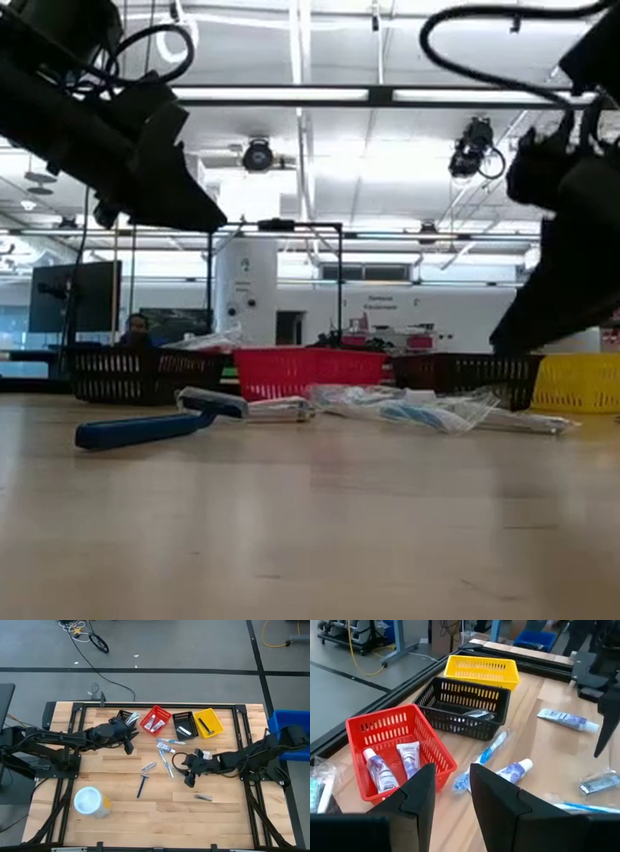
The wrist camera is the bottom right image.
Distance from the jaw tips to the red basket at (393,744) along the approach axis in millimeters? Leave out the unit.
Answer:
227
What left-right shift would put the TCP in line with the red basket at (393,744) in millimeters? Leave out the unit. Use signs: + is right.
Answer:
-80
